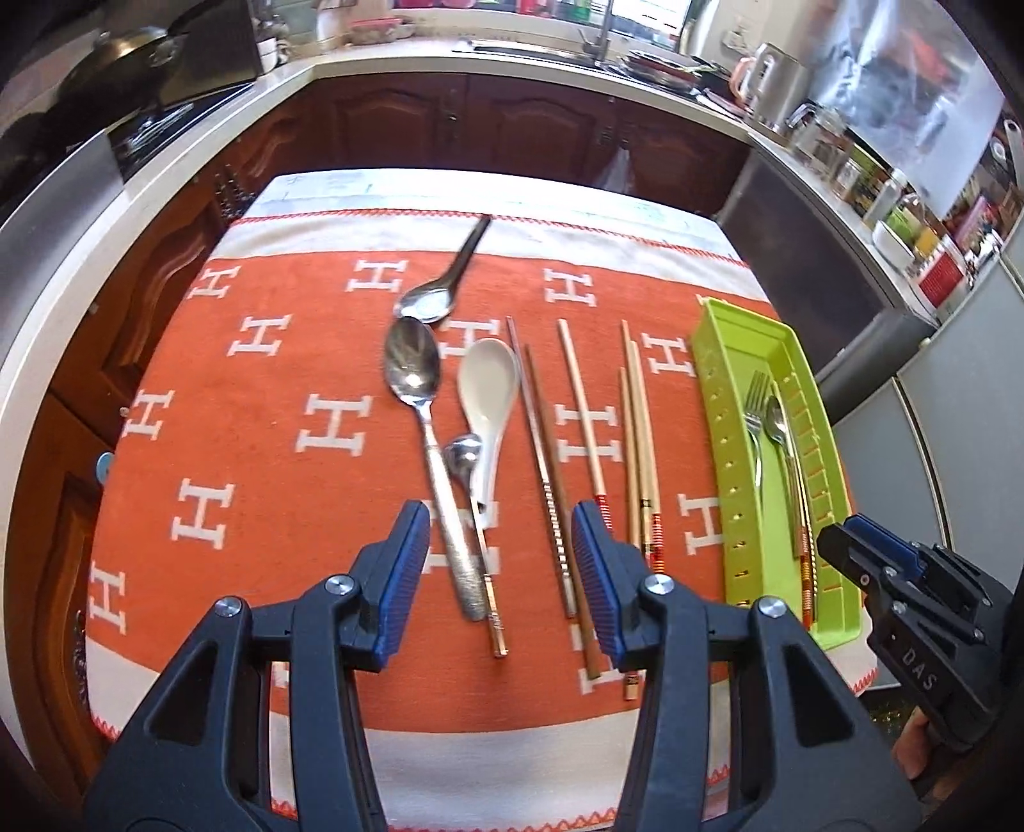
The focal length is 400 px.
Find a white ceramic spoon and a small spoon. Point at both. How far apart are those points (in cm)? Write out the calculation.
White ceramic spoon: pixel (488, 371), depth ≈ 25.8 cm
Small spoon: pixel (428, 301), depth ≈ 30.2 cm
Difference across the image ≈ 7.7 cm
Depth difference = 30.2 − 25.8 = 4.4 cm
Total distance = √(difference across the image² + depth difference²) = √(7.7² + 4.4²) = 8.9 cm
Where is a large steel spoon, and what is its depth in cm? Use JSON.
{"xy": [410, 347], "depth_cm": 26.2}
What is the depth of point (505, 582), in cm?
20.9
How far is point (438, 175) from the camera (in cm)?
44.2
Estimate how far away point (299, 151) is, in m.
0.64
